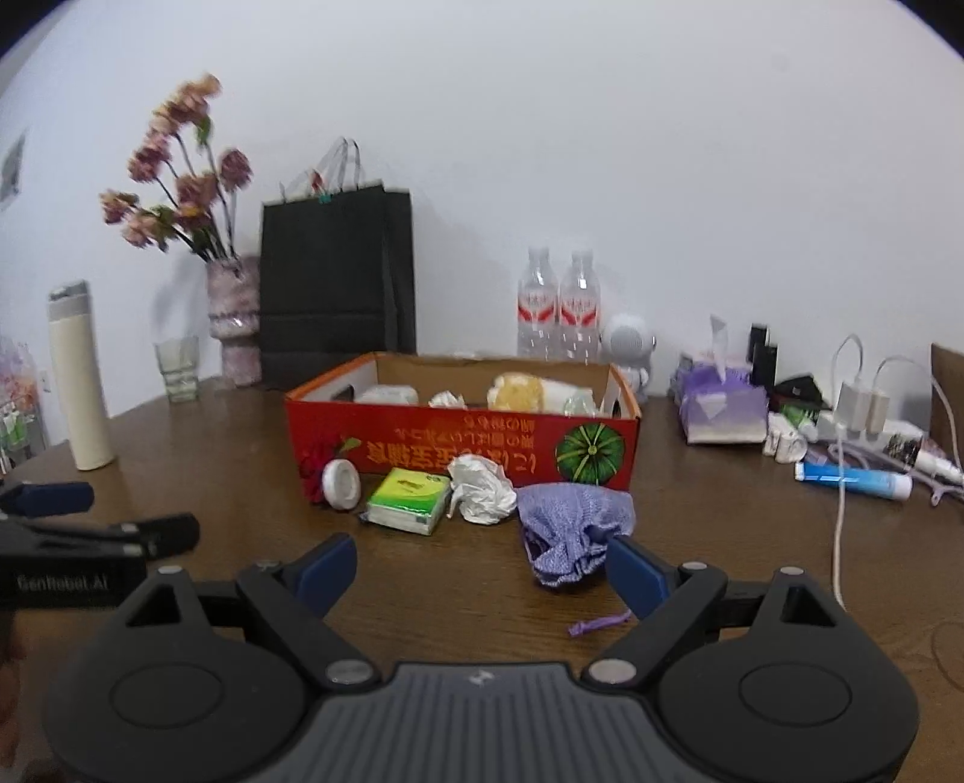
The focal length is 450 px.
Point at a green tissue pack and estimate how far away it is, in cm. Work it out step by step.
Pixel: (410, 500)
Endpoints: (374, 491), (445, 509)
Size in pixels = √((445 - 374)² + (509 - 491)²) = 73 px
Real size ≈ 5.6 cm
Depth = focal length × real size / size in pixels = 450 × 5.6 / 73 = 34.5 cm
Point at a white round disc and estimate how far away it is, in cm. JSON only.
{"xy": [341, 485], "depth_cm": 34.5}
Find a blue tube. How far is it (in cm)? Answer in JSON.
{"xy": [852, 478], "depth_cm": 35.7}
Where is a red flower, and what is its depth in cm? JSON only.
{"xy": [314, 467], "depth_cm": 34.2}
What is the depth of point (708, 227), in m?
0.591
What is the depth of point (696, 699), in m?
0.047
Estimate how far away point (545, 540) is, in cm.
27.3
